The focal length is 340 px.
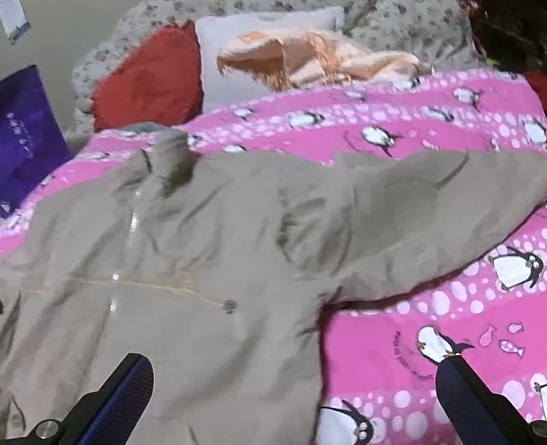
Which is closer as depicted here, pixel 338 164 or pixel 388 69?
pixel 338 164

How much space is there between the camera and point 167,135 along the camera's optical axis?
1.519 feet

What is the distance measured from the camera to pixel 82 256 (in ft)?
1.257

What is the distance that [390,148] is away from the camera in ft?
1.305

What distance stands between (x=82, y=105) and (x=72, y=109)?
0.444 ft

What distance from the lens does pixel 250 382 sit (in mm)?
251

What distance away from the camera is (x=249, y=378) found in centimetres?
25.3

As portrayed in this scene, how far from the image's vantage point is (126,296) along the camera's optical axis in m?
0.344

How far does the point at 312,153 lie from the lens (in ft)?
1.370

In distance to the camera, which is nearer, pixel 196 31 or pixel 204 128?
pixel 204 128

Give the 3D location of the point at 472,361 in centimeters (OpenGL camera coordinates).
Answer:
(16.2, -11.0, -22.5)

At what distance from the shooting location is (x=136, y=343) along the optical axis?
0.304 m

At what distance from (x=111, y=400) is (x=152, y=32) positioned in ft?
3.523

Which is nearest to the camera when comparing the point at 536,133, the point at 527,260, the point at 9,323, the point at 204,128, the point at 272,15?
the point at 527,260

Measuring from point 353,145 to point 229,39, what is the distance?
578mm

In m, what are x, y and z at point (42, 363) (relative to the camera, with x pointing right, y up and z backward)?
(-0.264, -0.149, -0.294)

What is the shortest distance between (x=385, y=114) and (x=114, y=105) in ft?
2.608

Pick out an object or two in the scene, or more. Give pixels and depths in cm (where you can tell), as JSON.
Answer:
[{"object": "red pillow", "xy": [153, 78], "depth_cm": 86.5}, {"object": "pink penguin blanket", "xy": [535, 267], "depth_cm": 24.2}, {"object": "purple bag", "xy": [9, 134]}, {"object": "large khaki jacket", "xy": [197, 300], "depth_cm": 32.4}]
